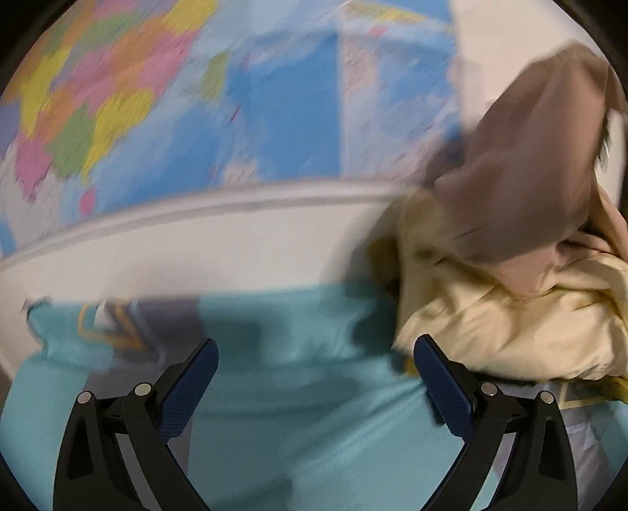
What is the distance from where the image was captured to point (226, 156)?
0.191m

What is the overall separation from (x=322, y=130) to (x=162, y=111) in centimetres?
15.5

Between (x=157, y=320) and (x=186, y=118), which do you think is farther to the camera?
(x=157, y=320)

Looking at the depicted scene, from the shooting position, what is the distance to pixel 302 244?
9.76 inches

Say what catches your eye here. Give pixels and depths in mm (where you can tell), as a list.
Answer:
- large colourful map (196, 102): 159 mm
- teal bedsheet (298, 413): 194 mm
- cream garment (502, 322): 145 mm
- dusty-pink garment (522, 165)

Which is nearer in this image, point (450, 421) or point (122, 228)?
point (450, 421)

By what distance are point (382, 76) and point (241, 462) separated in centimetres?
37.0

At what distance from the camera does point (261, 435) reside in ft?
0.571

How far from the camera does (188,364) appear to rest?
3.26 inches

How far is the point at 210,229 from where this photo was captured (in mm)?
224

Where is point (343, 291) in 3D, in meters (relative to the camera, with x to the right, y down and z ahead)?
(0.033, 0.021, 0.263)

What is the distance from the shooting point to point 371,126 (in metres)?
0.195

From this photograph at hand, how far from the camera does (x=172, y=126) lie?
0.165 meters

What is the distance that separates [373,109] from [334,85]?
43 millimetres

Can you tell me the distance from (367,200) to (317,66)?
0.472ft

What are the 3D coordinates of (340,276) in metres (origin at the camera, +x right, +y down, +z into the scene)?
(0.031, 0.006, 0.272)

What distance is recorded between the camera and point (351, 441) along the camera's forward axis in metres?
0.168

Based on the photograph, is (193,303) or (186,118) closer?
(186,118)
